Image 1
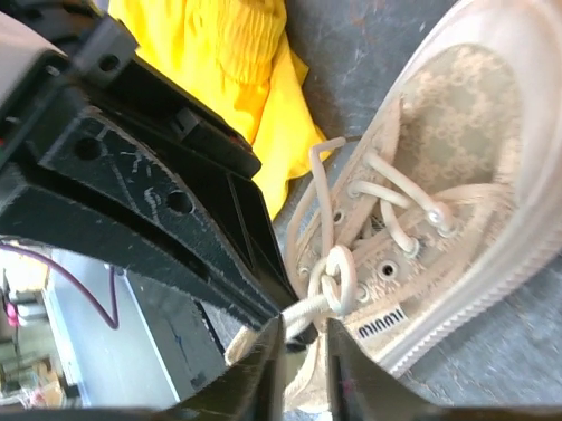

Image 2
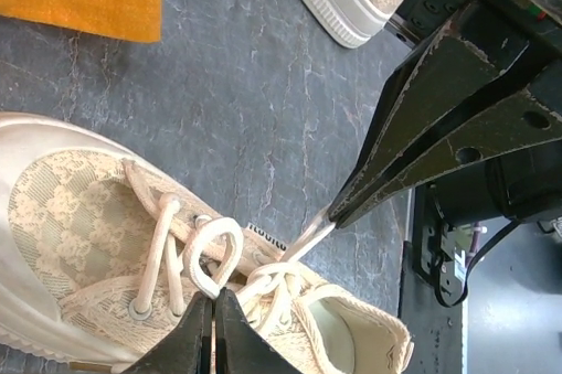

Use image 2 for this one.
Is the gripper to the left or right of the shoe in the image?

Right

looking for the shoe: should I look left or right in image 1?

Right

